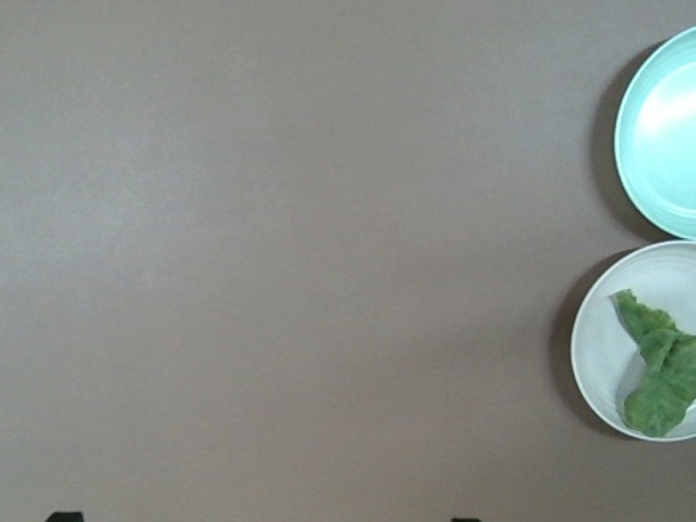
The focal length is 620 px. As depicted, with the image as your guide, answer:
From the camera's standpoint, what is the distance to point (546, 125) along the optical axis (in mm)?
614

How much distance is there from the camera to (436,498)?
0.631 meters

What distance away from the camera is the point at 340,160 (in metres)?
0.602

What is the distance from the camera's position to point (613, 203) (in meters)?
0.624

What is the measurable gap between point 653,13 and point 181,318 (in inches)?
20.94

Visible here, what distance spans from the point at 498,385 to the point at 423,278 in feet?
0.441

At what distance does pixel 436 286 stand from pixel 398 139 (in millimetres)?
146

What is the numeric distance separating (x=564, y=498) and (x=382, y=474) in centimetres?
19.3

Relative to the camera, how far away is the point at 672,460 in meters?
0.645

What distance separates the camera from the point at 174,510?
0.613 metres

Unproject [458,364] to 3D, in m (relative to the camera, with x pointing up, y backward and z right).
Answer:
(-0.105, -0.624, 0.111)

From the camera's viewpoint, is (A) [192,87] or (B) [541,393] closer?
(A) [192,87]

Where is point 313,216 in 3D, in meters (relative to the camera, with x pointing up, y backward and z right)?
(0.042, -0.604, -0.034)

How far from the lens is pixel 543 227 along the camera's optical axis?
2.036 feet

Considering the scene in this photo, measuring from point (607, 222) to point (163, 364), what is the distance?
459 millimetres

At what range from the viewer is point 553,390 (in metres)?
0.632

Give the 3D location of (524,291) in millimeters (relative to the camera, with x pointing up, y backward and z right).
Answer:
(-31, -624, 174)

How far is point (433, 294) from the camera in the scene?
61.8cm

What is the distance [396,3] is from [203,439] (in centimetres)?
46.1

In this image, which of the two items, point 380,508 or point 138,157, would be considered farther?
point 380,508

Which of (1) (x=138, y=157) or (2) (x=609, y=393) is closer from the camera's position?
(1) (x=138, y=157)
